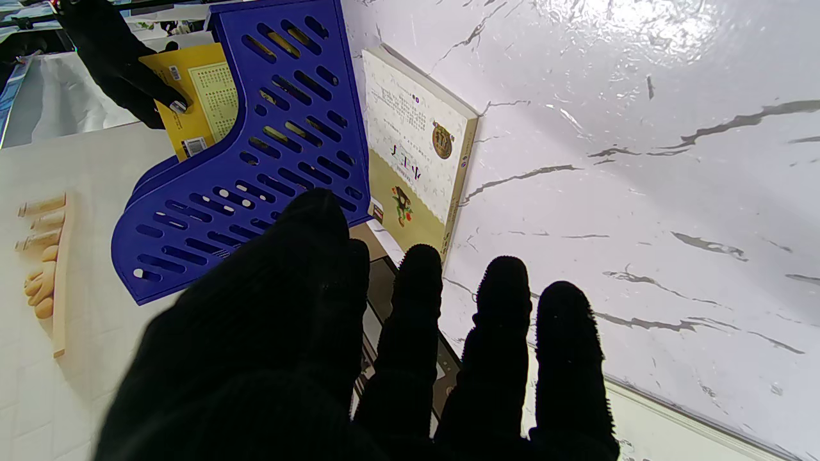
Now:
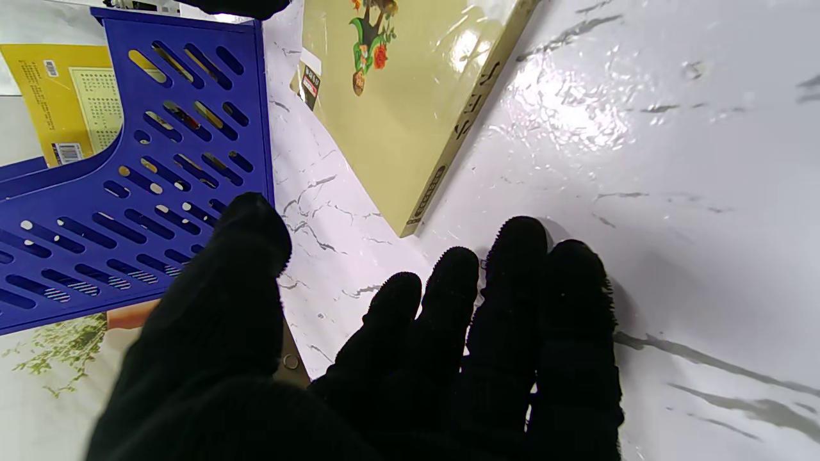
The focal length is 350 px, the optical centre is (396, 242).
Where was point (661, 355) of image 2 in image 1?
[784, 122]
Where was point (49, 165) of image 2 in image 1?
[180, 160]
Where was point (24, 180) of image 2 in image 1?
[181, 163]
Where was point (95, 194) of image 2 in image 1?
[233, 164]
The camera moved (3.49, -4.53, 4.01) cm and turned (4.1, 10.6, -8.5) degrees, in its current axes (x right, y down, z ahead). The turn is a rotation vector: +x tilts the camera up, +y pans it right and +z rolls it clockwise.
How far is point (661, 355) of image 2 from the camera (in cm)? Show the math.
In image 1: (784, 122)
Lens distortion: too large to triangulate
Depth ≈ 9.8 cm
